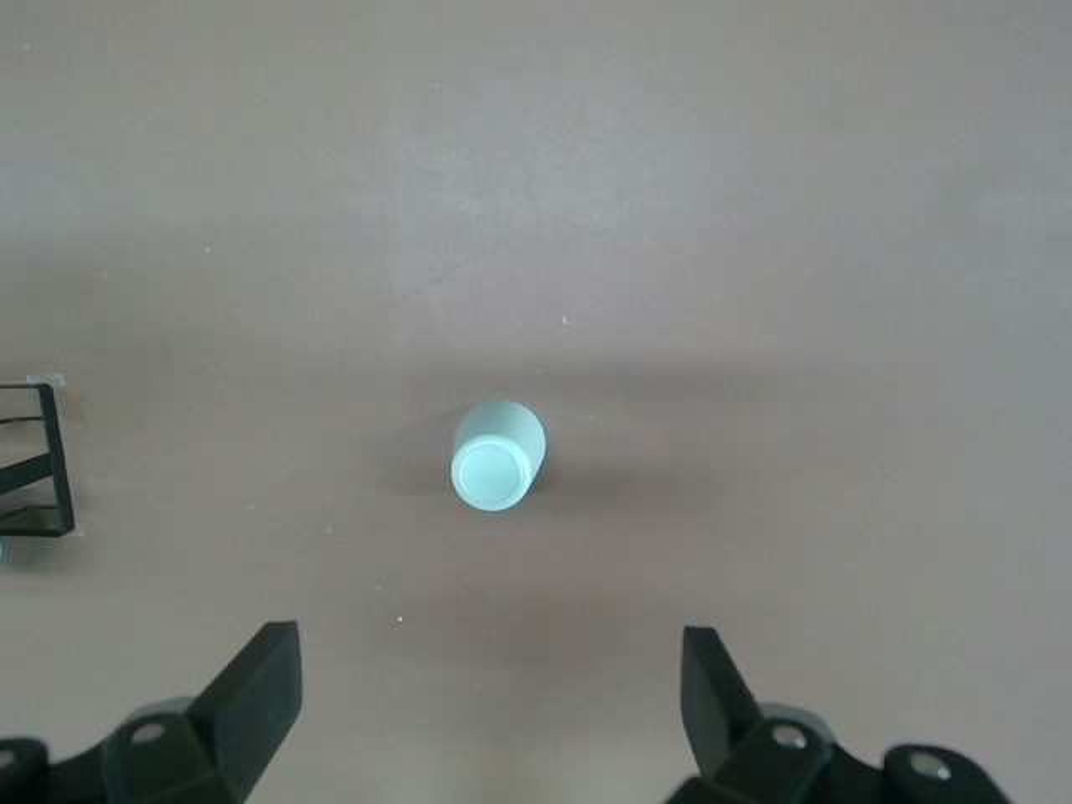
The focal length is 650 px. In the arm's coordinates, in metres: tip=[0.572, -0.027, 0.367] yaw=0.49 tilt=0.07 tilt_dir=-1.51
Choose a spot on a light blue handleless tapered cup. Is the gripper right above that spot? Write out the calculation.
Light blue handleless tapered cup: pixel (499, 443)
Spot straight below the gripper: (535, 397)
Gap right in the image ≈ -0.022 m
Gap up in the image ≈ -0.016 m
Image right, in the arm's axes = (cos(yaw), sin(yaw)) = (cos(0.49), sin(0.49)) = (0.882, 0.471)
Image up, in the arm's axes = (-sin(yaw), cos(yaw)) = (-0.471, 0.882)
Move = gap right × image right + gap up × image up = -0.022 × (0.882, 0.471) + (-0.016) × (-0.471, 0.882) = (-0.012, -0.024) m
Goal = tip + move = (0.572, -0.027) + (-0.012, -0.024) = (0.560, -0.051) m
Length of the move = √((-0.012)² + (-0.024)²) = 0.027 m
Lined up (within 0.02 m)? 0.027 ≥ 0.02, so no
